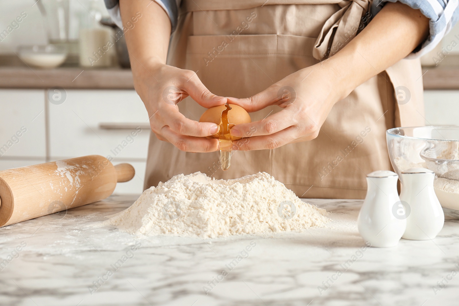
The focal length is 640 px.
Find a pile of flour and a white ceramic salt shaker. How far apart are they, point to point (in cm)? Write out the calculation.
Pile of flour: at (217, 208), depth ≈ 73.1 cm
White ceramic salt shaker: at (381, 210), depth ≈ 66.9 cm
Gap across the image ≈ 17.4 cm
Depth gap = 73.1 - 66.9 = 6.2 cm
Distance = √(gap across the image² + depth gap²) = √(17.4² + 6.2²) = 18.5 cm
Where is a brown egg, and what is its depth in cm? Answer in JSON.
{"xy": [231, 117], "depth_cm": 77.1}
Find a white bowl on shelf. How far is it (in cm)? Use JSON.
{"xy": [42, 55], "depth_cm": 165.6}
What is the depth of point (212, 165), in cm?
94.1
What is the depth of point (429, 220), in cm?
69.5
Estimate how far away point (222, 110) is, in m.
0.78
